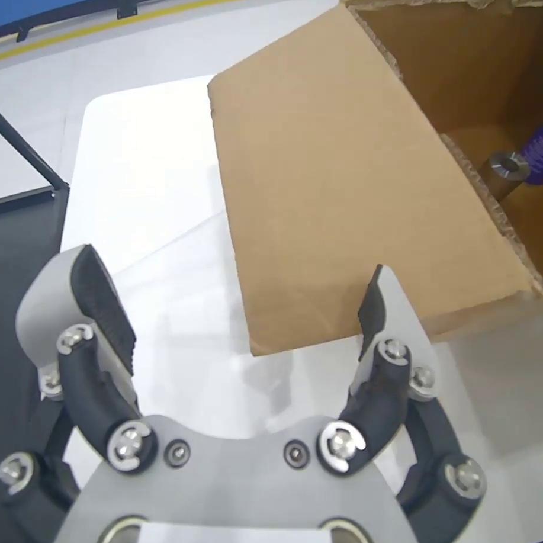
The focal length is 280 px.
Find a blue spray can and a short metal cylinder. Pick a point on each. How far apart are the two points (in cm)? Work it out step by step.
Blue spray can: pixel (542, 156), depth ~ 25.8 cm
Short metal cylinder: pixel (503, 170), depth ~ 24.5 cm
Difference in the image plane ~ 6.6 cm
Depth difference = 25.8 - 24.5 = 1.3 cm
Straight-line distance = sqrt(difference in the image plane**2 + depth difference**2) = sqrt(6.6**2 + 1.3**2) = 6.7 cm
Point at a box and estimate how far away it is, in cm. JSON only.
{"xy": [353, 134], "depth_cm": 15.3}
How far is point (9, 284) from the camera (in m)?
0.548
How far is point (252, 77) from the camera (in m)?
0.201
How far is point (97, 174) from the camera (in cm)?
36.1
